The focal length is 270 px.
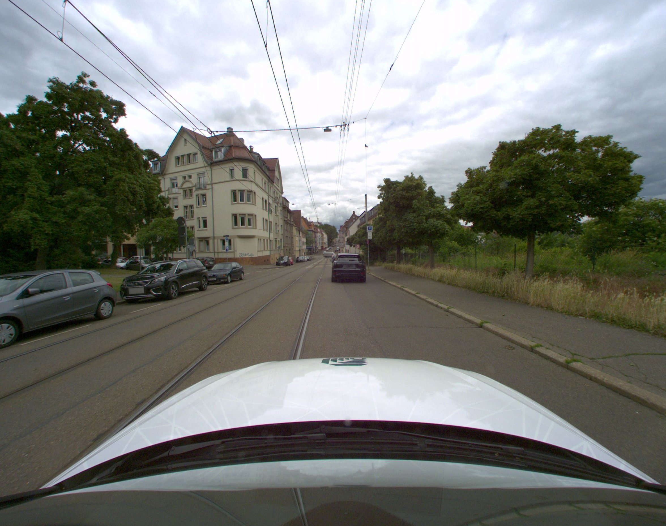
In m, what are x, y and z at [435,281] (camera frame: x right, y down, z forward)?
(5.25, 0.90, 13.91)

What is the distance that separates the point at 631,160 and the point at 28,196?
19.3 metres

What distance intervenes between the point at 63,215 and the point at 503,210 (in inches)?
616

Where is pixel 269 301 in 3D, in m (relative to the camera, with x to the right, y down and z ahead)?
(-2.14, 1.29, 9.39)

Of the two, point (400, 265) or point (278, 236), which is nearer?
point (400, 265)

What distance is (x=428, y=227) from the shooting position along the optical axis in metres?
14.6

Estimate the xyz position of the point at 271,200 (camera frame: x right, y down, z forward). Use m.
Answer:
(-11.25, -11.50, 50.97)

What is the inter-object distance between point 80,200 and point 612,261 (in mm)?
20134

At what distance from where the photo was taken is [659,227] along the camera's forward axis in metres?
14.2

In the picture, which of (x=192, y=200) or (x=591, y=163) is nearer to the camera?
(x=591, y=163)

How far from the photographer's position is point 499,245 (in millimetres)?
27740

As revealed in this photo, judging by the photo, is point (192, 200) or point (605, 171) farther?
point (192, 200)

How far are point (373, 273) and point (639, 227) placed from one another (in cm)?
1583

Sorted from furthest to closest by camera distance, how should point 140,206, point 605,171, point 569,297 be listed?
point 140,206 > point 605,171 > point 569,297

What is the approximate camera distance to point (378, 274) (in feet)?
67.4

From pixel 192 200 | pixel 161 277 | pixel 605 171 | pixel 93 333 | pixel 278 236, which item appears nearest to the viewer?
pixel 93 333

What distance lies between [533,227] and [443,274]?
5.46 meters

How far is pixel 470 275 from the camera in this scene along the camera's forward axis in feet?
37.3

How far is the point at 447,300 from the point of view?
28.6 feet

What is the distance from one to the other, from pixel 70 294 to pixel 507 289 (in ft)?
39.9

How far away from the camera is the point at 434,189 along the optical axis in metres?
16.8

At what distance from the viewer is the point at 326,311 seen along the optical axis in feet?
24.0

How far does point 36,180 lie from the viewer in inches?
401
